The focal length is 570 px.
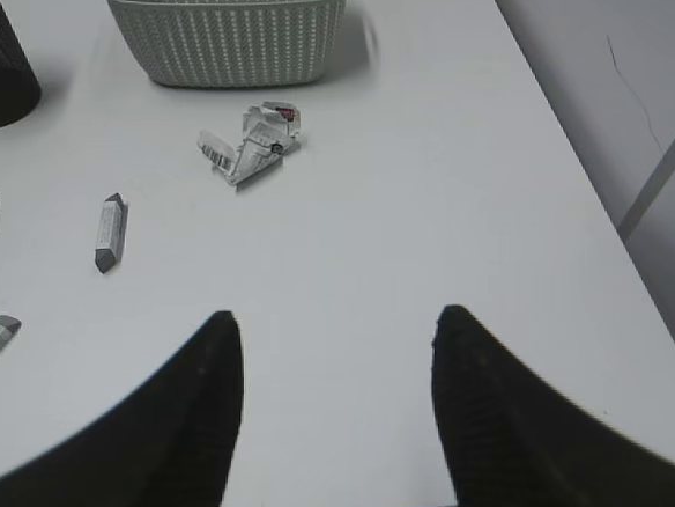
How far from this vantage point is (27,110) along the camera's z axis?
48.4 cm

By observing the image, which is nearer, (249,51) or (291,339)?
(291,339)

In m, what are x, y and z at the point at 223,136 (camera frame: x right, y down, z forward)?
(-0.095, -0.098, 0.473)

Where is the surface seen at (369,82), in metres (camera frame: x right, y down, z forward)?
(0.029, -0.157, 0.518)

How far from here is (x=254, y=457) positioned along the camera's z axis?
319mm

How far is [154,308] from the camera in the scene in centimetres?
37.3

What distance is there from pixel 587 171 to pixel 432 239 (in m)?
0.183

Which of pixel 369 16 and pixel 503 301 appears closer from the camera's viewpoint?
pixel 503 301

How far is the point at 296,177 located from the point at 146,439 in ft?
1.246

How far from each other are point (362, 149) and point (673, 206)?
0.233 metres

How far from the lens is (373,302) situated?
0.378 metres

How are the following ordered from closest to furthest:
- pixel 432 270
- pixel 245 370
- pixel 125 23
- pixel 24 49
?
pixel 245 370 < pixel 432 270 < pixel 125 23 < pixel 24 49

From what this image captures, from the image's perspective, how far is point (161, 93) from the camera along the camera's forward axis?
1.653 ft

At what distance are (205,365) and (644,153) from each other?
42.8 centimetres

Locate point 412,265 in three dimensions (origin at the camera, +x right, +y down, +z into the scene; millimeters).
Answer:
(52, 8, 396)

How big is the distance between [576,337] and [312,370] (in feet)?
0.556

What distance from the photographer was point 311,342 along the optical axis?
360 millimetres

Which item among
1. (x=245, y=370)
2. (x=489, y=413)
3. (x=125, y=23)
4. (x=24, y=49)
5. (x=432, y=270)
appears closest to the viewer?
(x=489, y=413)

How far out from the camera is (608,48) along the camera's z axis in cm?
45.5

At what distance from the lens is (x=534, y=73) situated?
57.3 centimetres

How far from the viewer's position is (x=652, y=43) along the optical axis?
40.5 centimetres

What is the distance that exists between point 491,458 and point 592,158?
1.524ft
